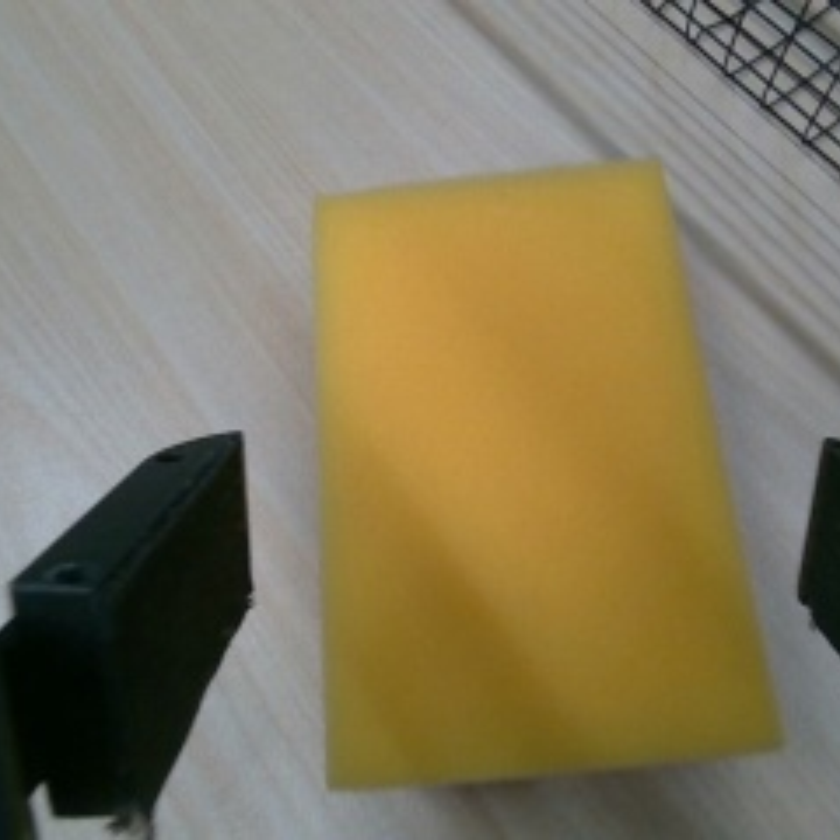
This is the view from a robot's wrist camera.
Query: Measure longest side of the yellow sponge.
Result: 105mm
Query: Can I get the width of the yellow sponge?
Result: 67mm
